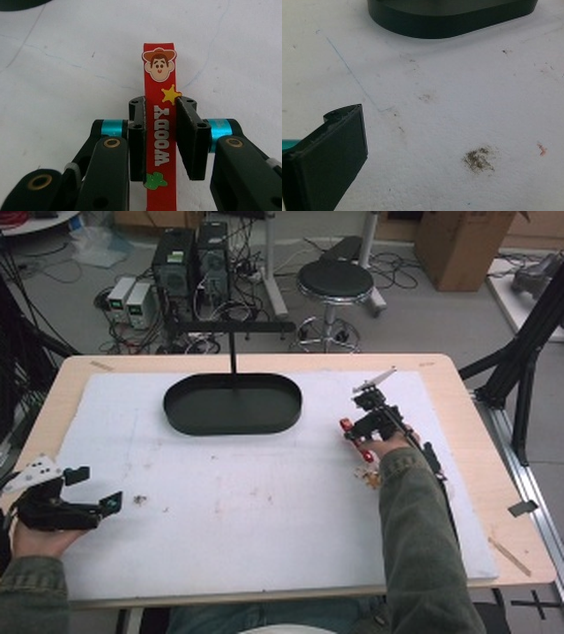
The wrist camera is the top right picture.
- the spot at x=500, y=52 depth (from camera) (cm): 28.1
- measured depth of the tray at x=452, y=20 (cm): 27.3
- depth reading for the spot at x=459, y=32 (cm): 29.3
- the spot at x=316, y=123 z-depth (cm): 18.9
- closer one (the spot at x=450, y=70, the spot at x=499, y=111): spot at x=499, y=111
